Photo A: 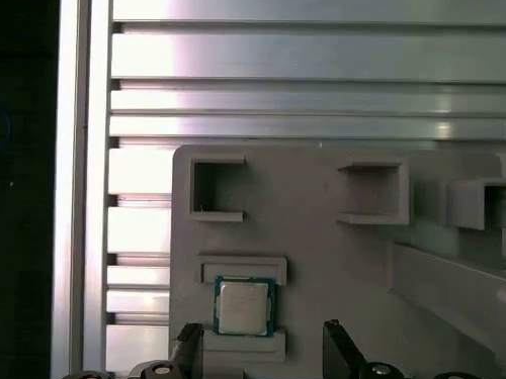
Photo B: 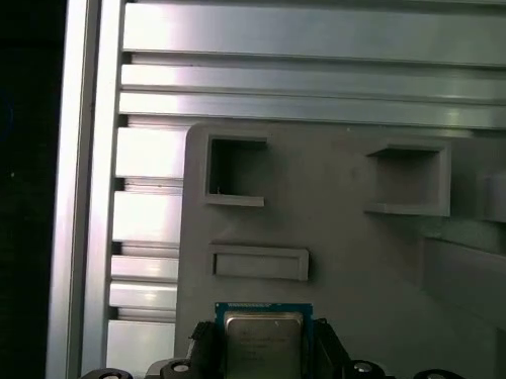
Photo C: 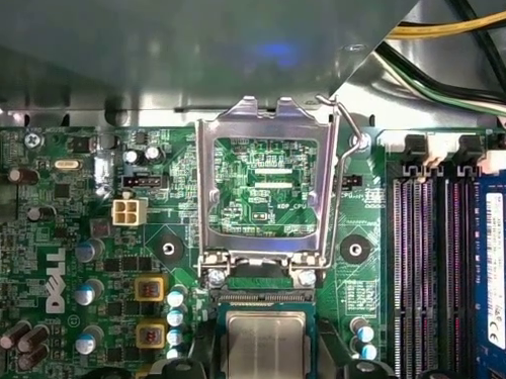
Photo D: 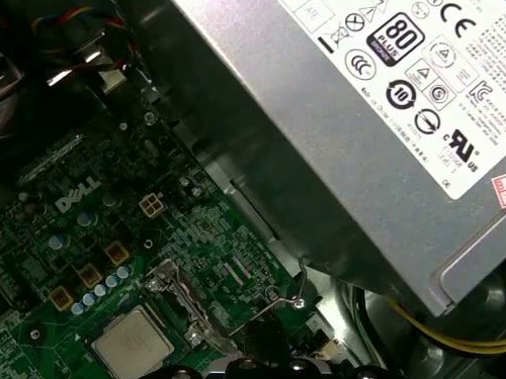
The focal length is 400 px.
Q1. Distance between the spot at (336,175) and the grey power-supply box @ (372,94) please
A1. Approximately 2.0 cm.

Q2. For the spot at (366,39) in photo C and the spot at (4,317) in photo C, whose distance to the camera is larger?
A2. The spot at (4,317) in photo C.

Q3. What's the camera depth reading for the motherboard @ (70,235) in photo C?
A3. Approximately 16.1 cm.

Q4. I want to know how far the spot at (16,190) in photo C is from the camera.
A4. Approximately 16.2 cm.

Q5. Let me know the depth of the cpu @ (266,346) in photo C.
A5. Approximately 15.3 cm.

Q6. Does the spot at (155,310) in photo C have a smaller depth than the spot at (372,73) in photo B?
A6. Yes.

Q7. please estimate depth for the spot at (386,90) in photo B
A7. Approximately 25.0 cm.

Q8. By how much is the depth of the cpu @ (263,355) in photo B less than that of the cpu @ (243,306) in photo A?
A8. 10.5 cm.

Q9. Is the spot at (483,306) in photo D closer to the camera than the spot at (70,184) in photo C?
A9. No.

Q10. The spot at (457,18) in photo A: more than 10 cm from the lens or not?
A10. Yes.

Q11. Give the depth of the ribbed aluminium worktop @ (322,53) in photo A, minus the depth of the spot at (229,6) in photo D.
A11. 18.5 cm.

